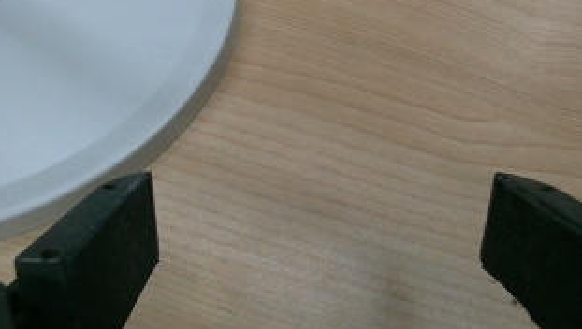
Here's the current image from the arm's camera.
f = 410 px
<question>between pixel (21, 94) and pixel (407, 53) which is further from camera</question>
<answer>Pixel (407, 53).</answer>
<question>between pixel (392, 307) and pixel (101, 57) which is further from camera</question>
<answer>Pixel (101, 57).</answer>
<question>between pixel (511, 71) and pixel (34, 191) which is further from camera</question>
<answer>Pixel (511, 71).</answer>
